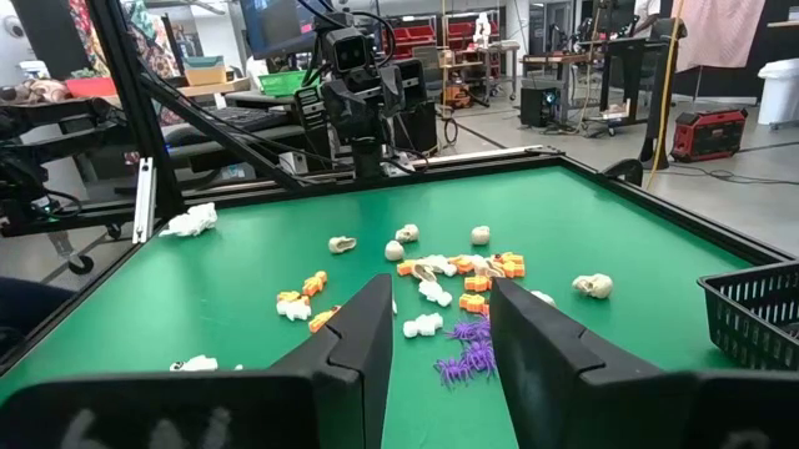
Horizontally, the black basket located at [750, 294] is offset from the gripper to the right.
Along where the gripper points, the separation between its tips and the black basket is 164 mm.
